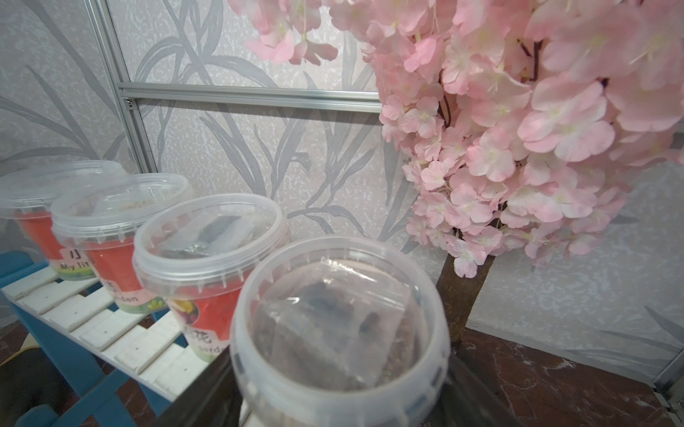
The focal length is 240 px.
how far away is the point at x=552, y=337 from the camera in this shot
Report lengths in cm.

47 centimetres

hey which is further back, the point at x=98, y=349 or the point at x=593, y=359

The point at x=593, y=359

Which is nearer to us in this shot, the point at x=545, y=106 or the point at x=298, y=130?

The point at x=545, y=106

What depth would a depth sensor at the camera report for the point at x=177, y=135? Report lengths in cm.

63 centimetres

How far away from the viewer does the point at x=341, y=84 sit? Report lengths in cm.

44 centimetres

Between the point at x=545, y=106 and the point at x=98, y=349, what's the distance? Report lengths in cm.

30 centimetres

What's the 3D distance the point at x=298, y=130 to the point at x=593, y=359? Report lengths in cm.

69 centimetres

